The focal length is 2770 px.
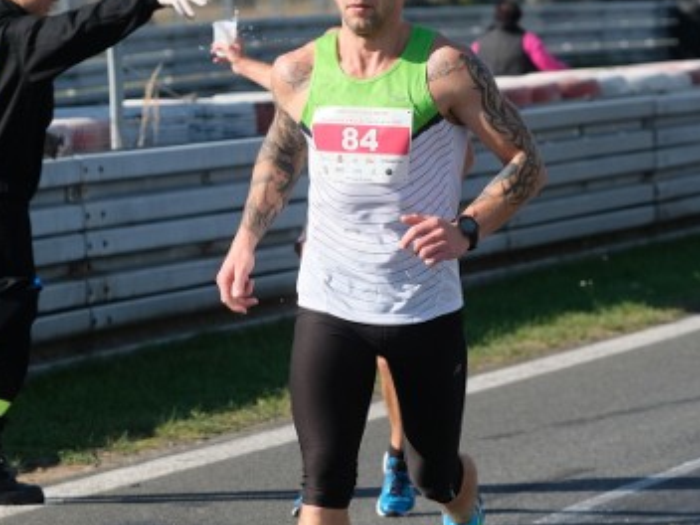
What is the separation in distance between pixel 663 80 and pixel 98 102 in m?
11.3

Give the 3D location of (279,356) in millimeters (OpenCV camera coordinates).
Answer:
(-356, 477, 13967)

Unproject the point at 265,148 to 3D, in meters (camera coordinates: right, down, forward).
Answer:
(-0.22, -0.30, 7.21)

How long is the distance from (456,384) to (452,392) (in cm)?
2

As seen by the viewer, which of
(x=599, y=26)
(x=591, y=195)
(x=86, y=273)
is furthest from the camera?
(x=599, y=26)

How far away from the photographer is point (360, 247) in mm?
6873

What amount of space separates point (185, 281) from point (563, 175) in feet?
15.6

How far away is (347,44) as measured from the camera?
6.93 meters

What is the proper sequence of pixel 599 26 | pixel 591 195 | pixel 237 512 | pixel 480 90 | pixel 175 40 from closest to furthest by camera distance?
1. pixel 480 90
2. pixel 237 512
3. pixel 591 195
4. pixel 175 40
5. pixel 599 26

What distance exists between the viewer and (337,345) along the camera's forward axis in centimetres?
687

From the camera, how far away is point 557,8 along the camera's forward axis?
42.4 metres

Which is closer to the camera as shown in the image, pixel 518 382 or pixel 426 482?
pixel 426 482

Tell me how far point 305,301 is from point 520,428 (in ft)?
17.1

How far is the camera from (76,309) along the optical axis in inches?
528

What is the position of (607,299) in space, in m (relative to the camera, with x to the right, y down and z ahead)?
(1.54, 0.22, 16.62)

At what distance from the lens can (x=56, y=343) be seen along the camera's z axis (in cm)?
1337

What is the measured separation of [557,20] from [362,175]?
36.2m

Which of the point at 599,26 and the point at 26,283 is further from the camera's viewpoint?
the point at 599,26

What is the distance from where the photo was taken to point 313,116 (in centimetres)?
691

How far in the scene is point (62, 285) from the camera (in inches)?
523

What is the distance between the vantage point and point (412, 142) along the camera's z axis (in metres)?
6.80

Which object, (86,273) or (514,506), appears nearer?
(514,506)

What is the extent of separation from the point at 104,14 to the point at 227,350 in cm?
465
